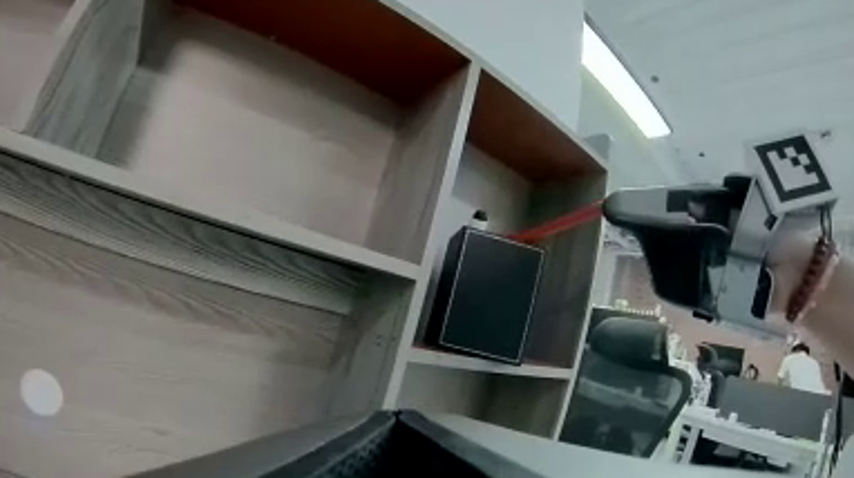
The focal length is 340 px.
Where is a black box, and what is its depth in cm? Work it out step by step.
Pixel: (490, 295)
Endpoints: (471, 355), (499, 238)
Size in pixels = √((499 − 471)² + (355 − 238)²) = 120 px
Actual size ≈ 11.4 cm
Depth = focal length × actual size / size in pixels = 340 × 11.4 / 120 = 32.3 cm
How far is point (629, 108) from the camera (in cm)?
174.2
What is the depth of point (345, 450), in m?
0.079
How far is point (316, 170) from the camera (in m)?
0.362
